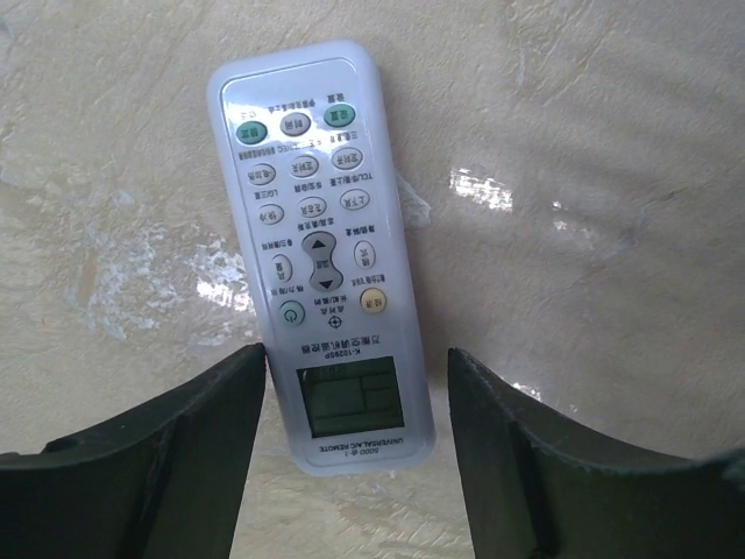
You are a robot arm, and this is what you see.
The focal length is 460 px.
**Range to the white remote control?**
The white remote control sits about 13.2 cm away.

**From this photo, how wide is the white remote control?**
Close to 4.7 cm.

**How big is the white remote control along its longest side?**
It's 12.8 cm long.

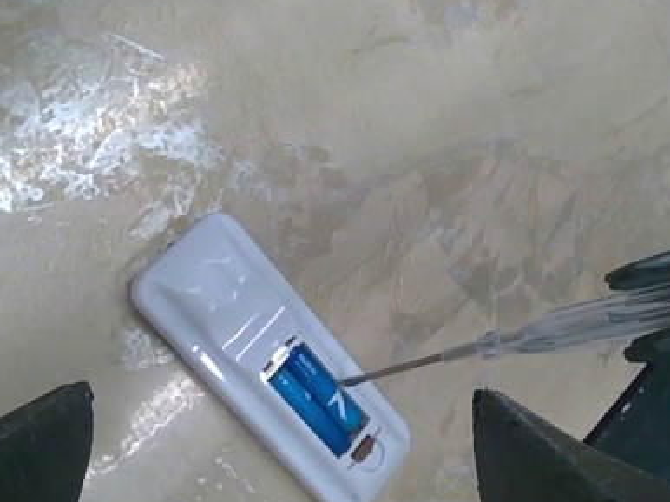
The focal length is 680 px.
**Range to the remote?**
The remote sits about 24.2 cm away.

**From this photo, how wide is the remote?**
Close to 4.8 cm.

**How big is the remote along its longest side?**
It's 12.8 cm long.

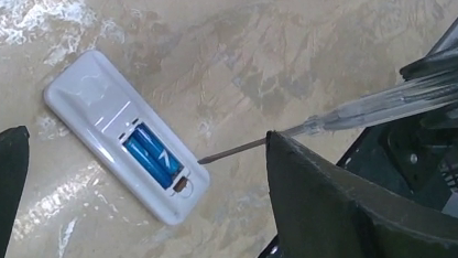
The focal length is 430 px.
**Range to the remote?**
The remote sits about 27.6 cm away.

